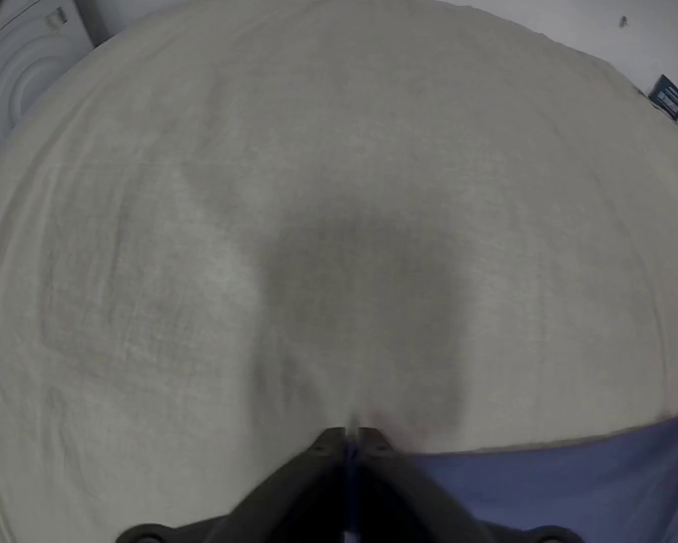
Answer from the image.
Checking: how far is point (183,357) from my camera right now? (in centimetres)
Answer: 11.6cm
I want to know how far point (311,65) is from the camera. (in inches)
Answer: 8.5in
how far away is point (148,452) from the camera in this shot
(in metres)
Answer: 0.096m
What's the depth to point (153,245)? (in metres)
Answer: 0.140m
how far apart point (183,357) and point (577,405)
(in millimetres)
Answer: 198mm
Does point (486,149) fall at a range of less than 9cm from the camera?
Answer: no
